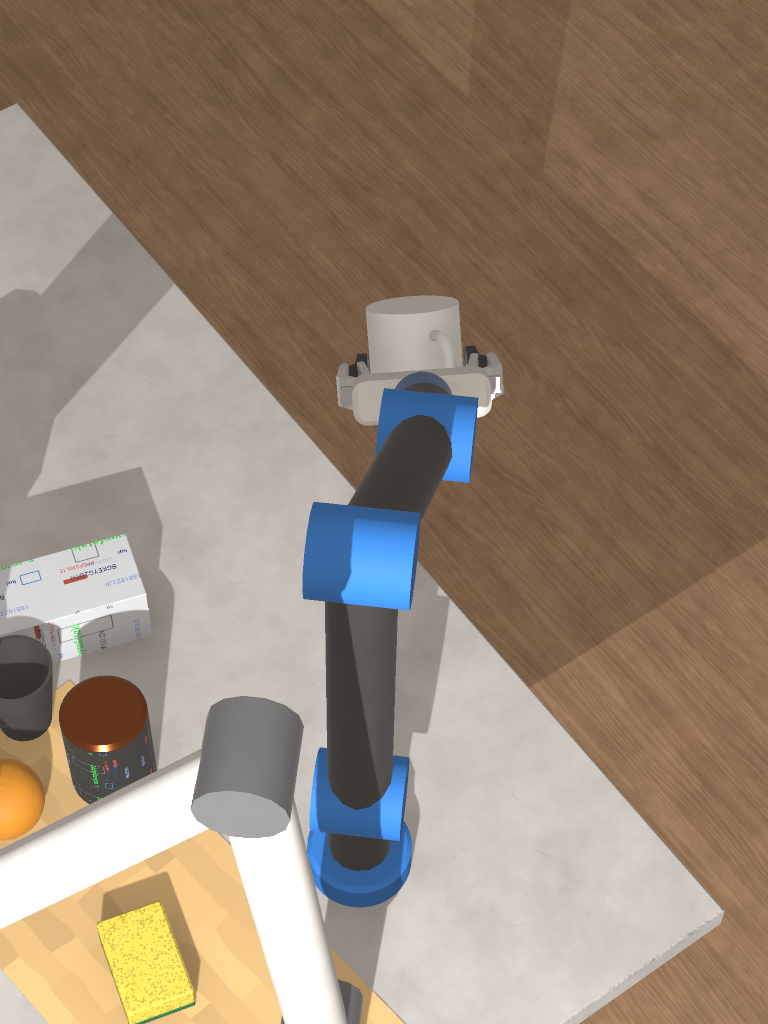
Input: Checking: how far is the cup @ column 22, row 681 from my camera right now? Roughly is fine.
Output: 1.9 m.
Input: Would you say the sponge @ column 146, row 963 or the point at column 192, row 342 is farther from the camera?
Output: The point at column 192, row 342.
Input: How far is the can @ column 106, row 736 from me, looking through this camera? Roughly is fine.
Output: 1.8 m.
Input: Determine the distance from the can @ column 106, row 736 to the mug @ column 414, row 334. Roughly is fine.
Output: 0.4 m.
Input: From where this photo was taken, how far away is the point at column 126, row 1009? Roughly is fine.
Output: 1.7 m.
